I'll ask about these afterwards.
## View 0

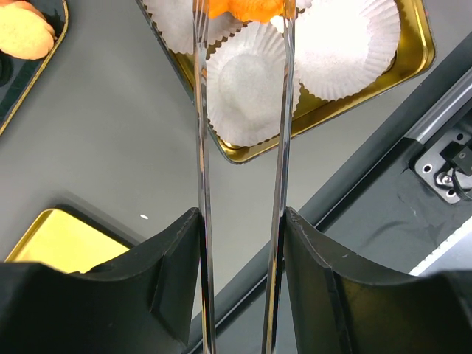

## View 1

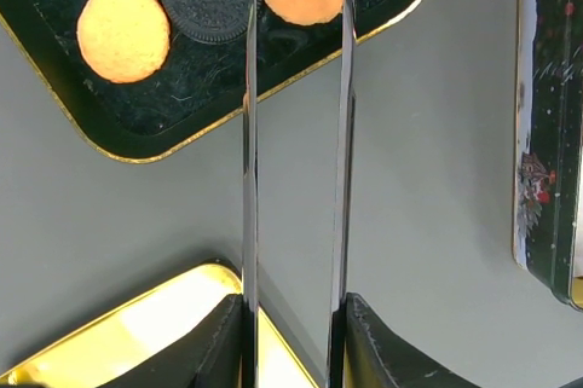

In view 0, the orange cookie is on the left.
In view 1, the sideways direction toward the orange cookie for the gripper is left.
